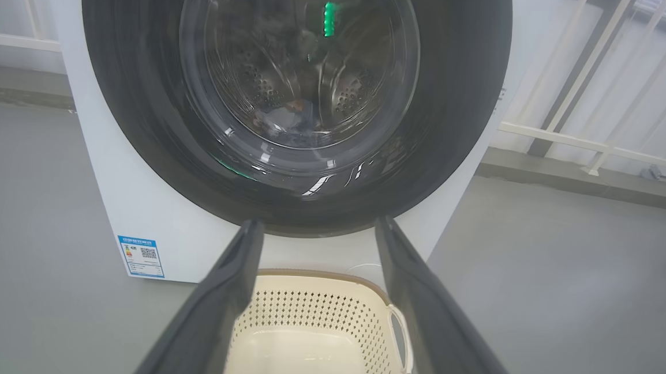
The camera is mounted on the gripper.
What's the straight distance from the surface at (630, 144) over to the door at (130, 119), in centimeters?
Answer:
205.4 cm
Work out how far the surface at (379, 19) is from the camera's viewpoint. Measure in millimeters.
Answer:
318 mm
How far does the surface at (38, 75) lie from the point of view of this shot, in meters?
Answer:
1.043 m
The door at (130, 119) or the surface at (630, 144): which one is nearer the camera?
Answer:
The door at (130, 119)
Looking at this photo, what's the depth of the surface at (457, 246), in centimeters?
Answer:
84.0 cm
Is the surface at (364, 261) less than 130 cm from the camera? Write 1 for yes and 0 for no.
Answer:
1
